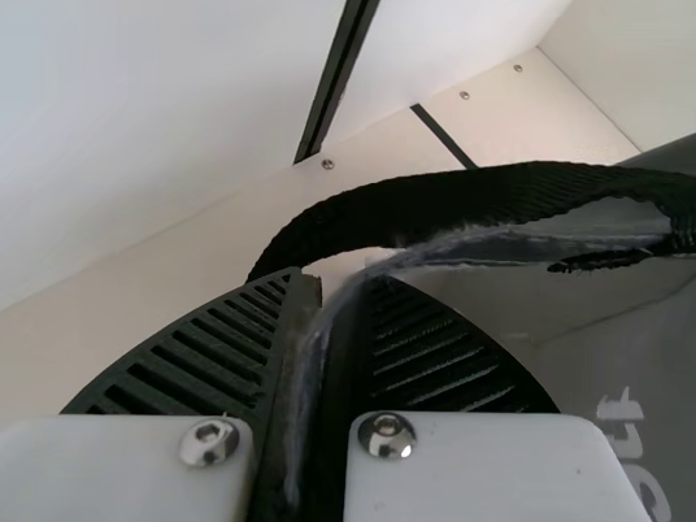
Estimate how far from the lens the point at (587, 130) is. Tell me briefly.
Depth: 73.3 cm.

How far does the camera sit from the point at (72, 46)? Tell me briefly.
It's roughly 26.1 cm from the lens.

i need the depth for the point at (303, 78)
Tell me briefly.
It's about 42.8 cm away.

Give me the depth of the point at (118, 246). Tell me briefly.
Approximately 45.6 cm.

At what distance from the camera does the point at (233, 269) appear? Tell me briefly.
Maybe 48.9 cm.

